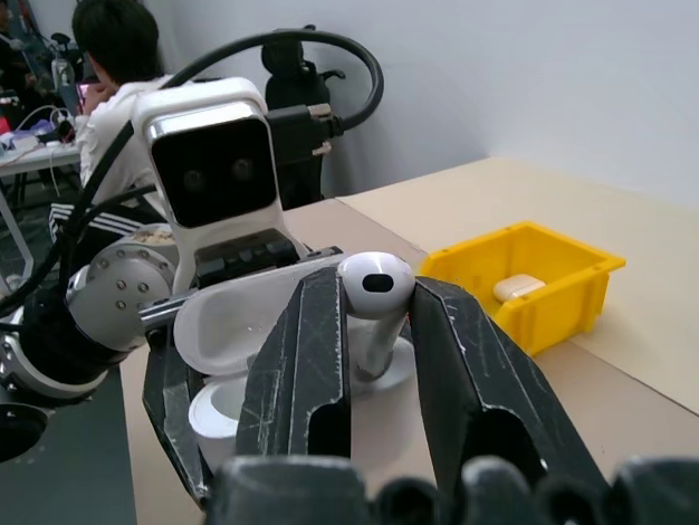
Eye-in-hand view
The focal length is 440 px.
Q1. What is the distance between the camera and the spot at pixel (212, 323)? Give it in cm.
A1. 12.4 cm

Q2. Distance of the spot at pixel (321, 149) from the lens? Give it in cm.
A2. 18.0 cm

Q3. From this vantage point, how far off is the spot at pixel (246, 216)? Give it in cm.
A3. 16.4 cm

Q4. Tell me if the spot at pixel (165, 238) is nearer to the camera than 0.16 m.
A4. no

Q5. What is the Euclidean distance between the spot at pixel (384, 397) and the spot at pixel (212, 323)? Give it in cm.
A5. 5.1 cm

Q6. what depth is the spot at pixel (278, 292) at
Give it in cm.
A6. 13.1 cm

